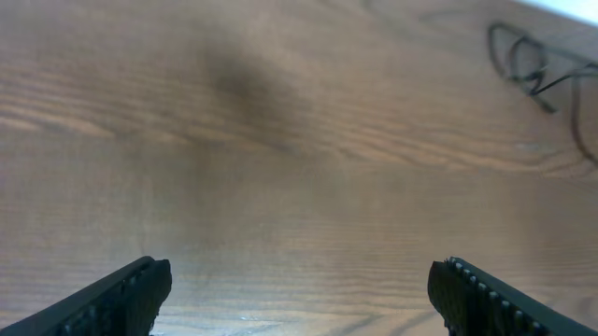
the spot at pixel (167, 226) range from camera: 11.5 inches
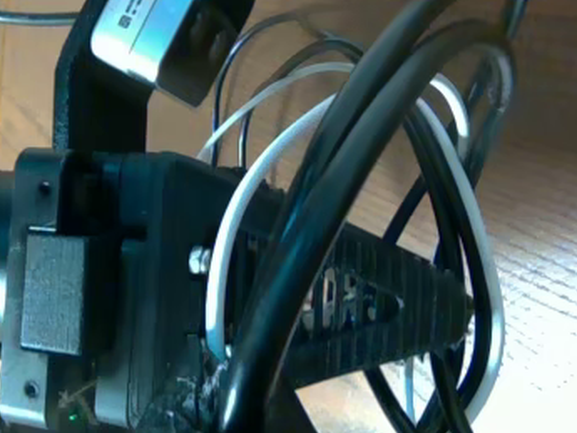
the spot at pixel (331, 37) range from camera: 11.0 inches
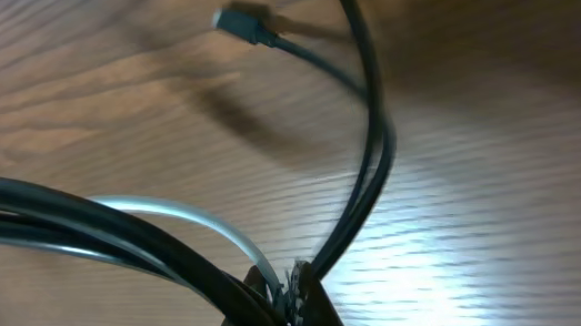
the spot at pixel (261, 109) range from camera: 6.6 inches
